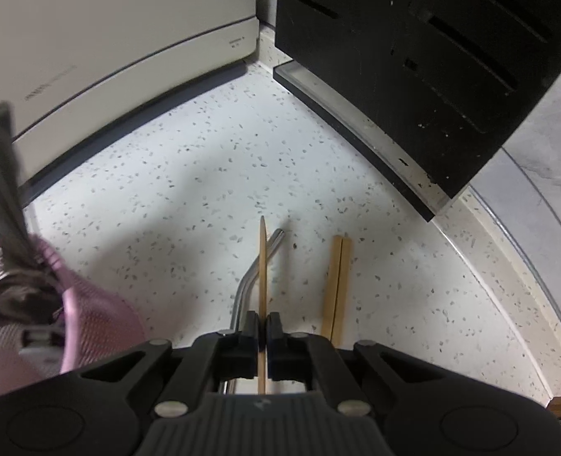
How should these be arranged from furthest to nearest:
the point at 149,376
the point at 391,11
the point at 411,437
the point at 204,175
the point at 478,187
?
the point at 204,175, the point at 478,187, the point at 391,11, the point at 149,376, the point at 411,437

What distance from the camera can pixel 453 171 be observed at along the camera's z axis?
0.143m

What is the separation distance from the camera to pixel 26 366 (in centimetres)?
7.9

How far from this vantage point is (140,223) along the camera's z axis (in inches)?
8.42

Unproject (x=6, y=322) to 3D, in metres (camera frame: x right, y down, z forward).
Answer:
(-0.105, 0.035, 0.080)

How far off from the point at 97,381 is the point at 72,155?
0.244 m

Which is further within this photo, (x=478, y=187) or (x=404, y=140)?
(x=478, y=187)

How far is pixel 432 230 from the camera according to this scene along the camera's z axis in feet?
0.745

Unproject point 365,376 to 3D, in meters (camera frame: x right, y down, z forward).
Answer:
(0.024, 0.040, 0.077)

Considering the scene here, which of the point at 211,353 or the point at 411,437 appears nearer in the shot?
the point at 411,437

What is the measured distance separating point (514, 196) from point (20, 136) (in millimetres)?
359

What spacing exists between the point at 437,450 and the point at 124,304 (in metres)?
0.193

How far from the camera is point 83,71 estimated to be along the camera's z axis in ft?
0.570

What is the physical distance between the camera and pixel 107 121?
228 millimetres

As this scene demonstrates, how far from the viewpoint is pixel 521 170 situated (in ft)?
0.493

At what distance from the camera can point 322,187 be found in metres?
0.236

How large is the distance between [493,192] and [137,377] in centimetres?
22.7

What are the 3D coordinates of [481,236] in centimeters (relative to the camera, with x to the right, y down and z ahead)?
(14.8, 0.4, 19.3)

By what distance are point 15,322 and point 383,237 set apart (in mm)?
227

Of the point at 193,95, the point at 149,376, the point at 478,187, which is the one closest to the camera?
the point at 149,376

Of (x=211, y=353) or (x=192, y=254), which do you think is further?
(x=192, y=254)

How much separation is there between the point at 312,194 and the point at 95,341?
177 millimetres

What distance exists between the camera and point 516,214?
0.555ft
